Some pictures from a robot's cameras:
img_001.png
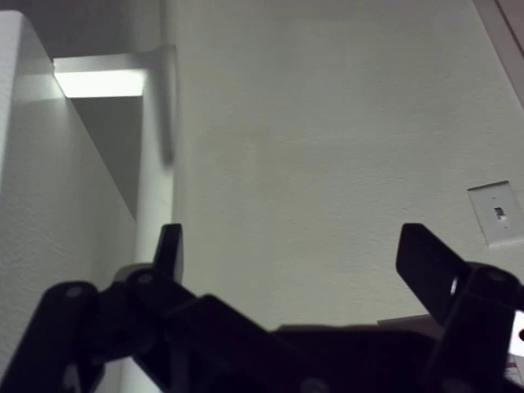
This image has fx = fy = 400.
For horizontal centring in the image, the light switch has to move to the left.
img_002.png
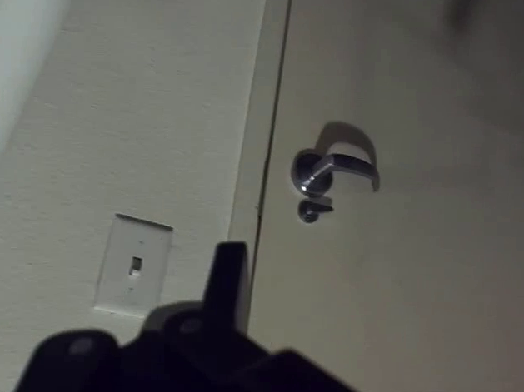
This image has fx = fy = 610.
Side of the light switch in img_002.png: left.
